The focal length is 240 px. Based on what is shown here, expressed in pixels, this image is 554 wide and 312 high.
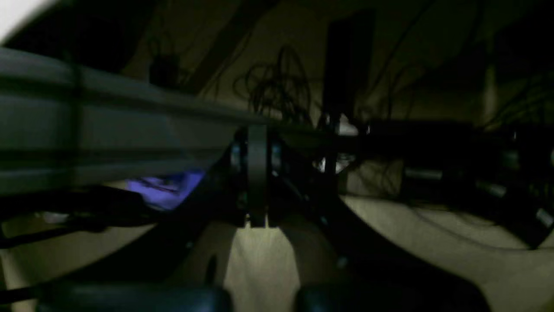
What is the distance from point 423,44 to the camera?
0.60m

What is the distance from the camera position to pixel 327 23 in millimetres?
692

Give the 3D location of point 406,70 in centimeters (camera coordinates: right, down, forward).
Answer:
(33.7, -22.3, 61.7)

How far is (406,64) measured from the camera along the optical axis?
24.25 inches

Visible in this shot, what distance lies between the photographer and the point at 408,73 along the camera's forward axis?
2.017 feet

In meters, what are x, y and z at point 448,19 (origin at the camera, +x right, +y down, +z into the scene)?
(0.418, -0.336, 0.575)

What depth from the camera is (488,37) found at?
543mm

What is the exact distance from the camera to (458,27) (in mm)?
567

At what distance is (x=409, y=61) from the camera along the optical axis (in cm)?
61.4

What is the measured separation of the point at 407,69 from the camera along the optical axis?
2.020ft

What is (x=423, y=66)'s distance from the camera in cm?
60.2
